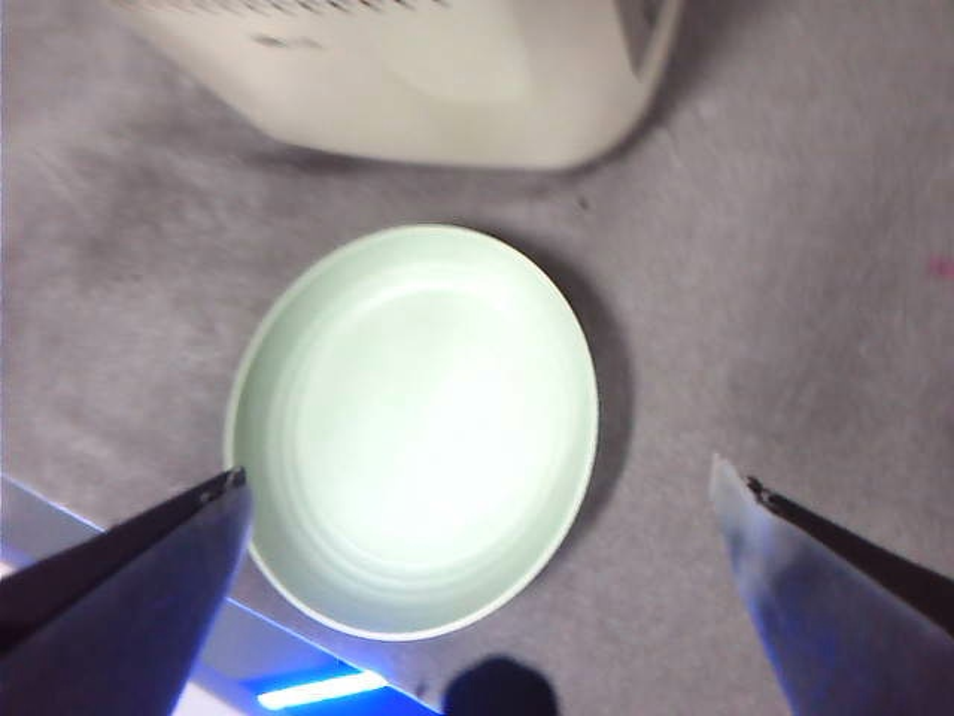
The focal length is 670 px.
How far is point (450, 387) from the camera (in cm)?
34.4
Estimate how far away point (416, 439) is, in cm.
34.2
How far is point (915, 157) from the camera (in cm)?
29.2
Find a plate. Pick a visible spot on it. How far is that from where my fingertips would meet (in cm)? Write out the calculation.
Where the fingertips would meet: pixel (488, 485), depth ~ 13.4 cm
Plate: pixel (412, 418), depth ~ 34.6 cm
Ahead = object depth - fingertip depth = 34.6 - 13.4 = 21.2 cm
Right of the fingertips ~ -3.9 cm
Down from the fingertips ~ 0.6 cm
Distance = sqrt(ahead**2 + right**2 + down**2) = sqrt(21.2**2 + (-3.9)**2 + 0.6**2) = 21.6 cm
